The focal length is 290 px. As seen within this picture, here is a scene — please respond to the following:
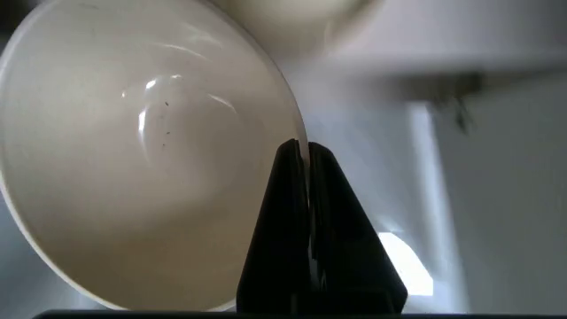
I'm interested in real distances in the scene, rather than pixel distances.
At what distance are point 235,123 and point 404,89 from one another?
1.288 ft

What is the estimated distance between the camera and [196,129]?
0.607 ft

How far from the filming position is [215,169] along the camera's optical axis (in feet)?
0.615

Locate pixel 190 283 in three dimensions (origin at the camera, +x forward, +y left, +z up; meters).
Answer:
(0.168, 0.055, -0.073)

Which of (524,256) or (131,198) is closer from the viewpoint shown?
(131,198)

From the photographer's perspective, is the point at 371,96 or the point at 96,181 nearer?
the point at 96,181

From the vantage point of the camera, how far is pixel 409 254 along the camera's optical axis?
2.092 ft

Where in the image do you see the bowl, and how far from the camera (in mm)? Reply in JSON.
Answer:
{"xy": [151, 151], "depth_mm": 193}

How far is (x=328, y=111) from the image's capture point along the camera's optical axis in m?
0.503

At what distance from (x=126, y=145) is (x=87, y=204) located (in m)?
0.043

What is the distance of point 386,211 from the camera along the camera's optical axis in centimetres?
62.6

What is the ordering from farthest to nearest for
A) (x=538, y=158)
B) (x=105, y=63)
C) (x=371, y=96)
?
(x=371, y=96)
(x=538, y=158)
(x=105, y=63)

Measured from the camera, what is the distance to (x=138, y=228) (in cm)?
18.6

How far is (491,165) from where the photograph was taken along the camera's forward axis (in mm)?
332

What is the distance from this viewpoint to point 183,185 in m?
0.193

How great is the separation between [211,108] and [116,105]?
62 millimetres

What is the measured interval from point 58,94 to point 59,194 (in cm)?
6.0

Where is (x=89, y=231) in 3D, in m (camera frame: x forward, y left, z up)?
(0.176, 0.119, -0.045)
